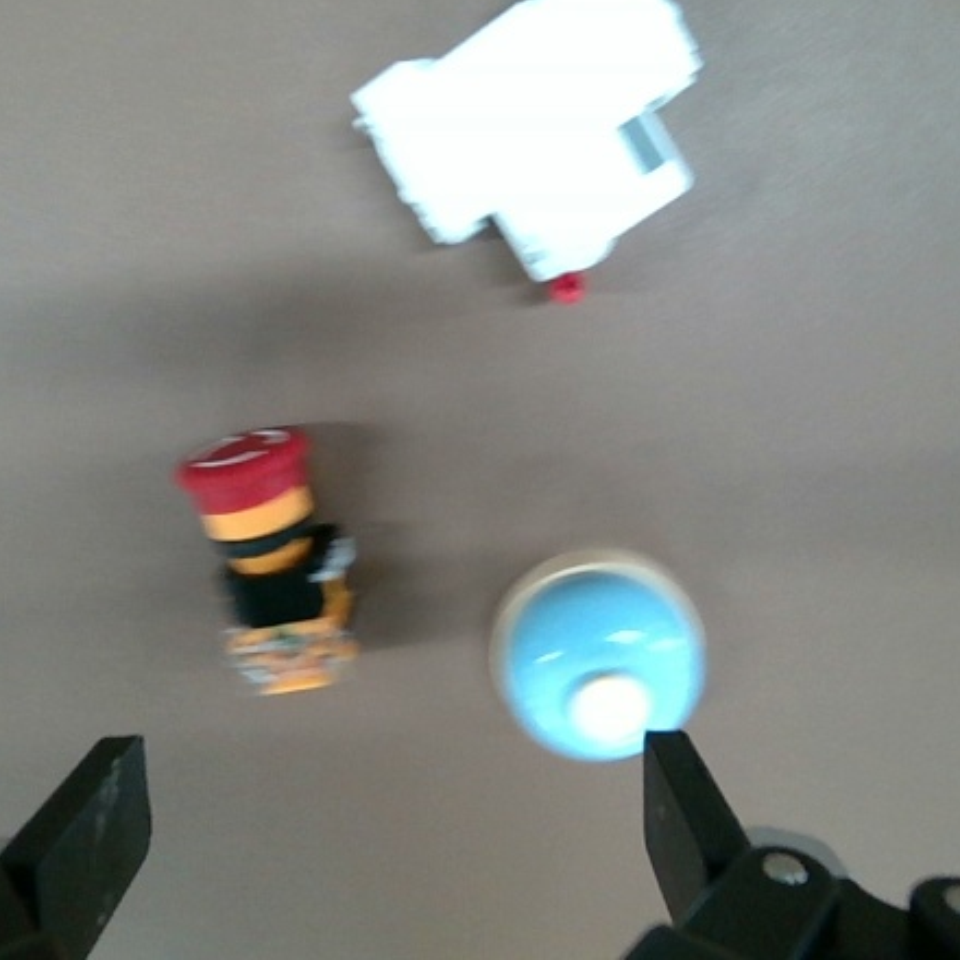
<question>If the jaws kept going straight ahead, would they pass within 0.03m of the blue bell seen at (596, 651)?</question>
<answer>no</answer>
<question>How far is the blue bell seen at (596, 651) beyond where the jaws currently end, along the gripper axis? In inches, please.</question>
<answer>3.1in</answer>
